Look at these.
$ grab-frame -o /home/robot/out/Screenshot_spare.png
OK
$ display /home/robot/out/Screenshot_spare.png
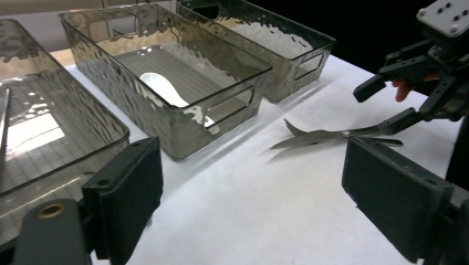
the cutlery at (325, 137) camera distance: 325 mm
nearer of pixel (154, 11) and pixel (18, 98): Pixel (18, 98)
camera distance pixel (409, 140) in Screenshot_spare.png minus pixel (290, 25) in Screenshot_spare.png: -98 mm
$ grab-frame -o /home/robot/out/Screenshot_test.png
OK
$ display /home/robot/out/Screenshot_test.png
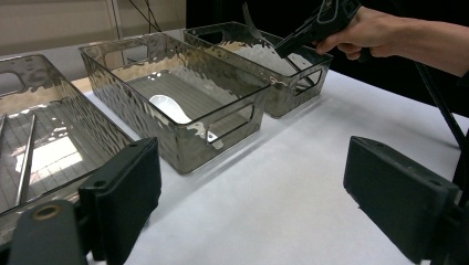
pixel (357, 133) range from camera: 387 mm
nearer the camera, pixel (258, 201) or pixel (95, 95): Pixel (258, 201)
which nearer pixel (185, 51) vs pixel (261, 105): Pixel (261, 105)
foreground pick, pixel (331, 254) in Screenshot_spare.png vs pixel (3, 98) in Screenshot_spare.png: Pixel (331, 254) in Screenshot_spare.png
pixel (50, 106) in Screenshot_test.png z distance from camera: 364 mm
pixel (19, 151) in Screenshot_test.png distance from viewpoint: 289 mm
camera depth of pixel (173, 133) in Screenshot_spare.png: 237 mm
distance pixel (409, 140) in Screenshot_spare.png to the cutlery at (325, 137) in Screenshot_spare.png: 150 mm
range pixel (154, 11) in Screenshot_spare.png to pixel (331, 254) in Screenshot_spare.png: 440 mm
